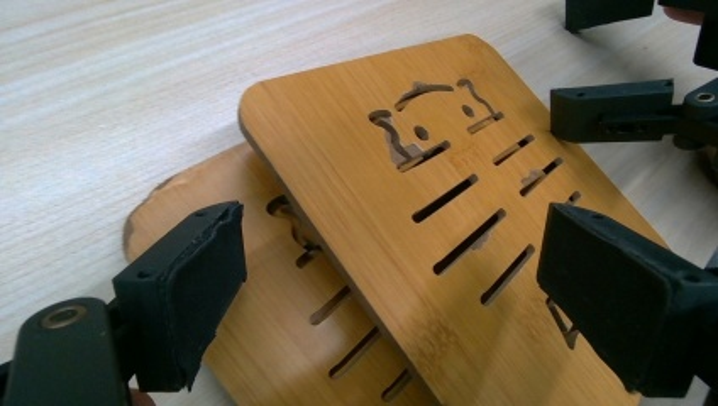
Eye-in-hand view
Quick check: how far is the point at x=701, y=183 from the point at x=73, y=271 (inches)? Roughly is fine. My estimate is 11 in.
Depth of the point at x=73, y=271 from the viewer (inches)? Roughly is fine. Maybe 4 in.
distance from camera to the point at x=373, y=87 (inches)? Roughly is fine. Looks like 5 in.
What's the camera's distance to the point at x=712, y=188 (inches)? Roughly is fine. Somewhere near 8 in.
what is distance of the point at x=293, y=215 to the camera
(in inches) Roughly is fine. About 5 in.
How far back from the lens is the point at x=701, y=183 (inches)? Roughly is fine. The depth is 8 in.
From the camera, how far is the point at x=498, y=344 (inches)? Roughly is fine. It's 4 in away.
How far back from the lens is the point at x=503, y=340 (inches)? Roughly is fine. Depth: 4 in.
